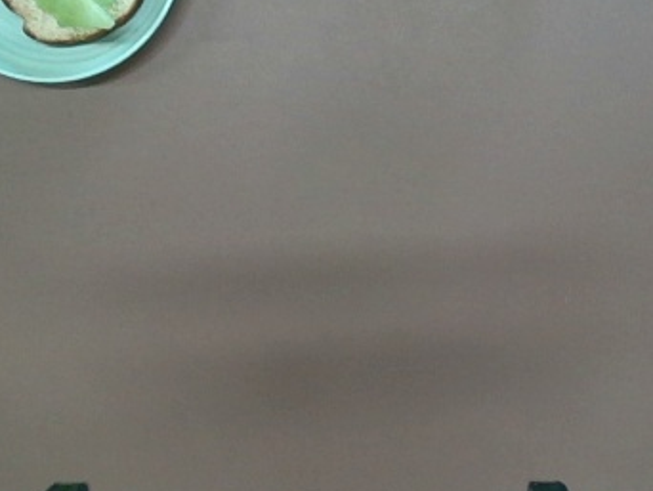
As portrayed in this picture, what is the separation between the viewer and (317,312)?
572 mm

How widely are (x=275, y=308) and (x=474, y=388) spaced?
16.7 centimetres

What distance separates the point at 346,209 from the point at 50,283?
0.773 ft

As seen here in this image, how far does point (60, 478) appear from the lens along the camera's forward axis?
0.610 metres

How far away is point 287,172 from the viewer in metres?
0.553

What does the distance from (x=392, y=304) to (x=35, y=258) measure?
0.906ft

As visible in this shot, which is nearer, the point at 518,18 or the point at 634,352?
the point at 518,18

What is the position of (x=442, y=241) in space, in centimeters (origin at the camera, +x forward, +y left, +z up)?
(55.7, -8.8, 0.3)

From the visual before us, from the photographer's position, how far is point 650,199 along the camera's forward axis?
21.41 inches

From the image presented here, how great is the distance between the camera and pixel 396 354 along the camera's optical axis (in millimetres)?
576

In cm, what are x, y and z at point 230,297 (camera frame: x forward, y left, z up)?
(57.4, 7.3, -3.9)

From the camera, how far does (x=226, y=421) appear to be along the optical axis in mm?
593

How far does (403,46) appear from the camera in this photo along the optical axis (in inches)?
20.94

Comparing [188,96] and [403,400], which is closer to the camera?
[188,96]

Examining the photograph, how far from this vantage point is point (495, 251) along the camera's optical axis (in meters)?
0.557

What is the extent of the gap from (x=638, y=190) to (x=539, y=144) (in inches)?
3.28

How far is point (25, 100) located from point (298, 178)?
0.211 metres

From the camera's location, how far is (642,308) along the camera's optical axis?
1.837ft

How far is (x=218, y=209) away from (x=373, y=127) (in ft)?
0.431

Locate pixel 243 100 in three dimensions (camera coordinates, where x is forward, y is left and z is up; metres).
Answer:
(0.545, 0.061, 0.107)
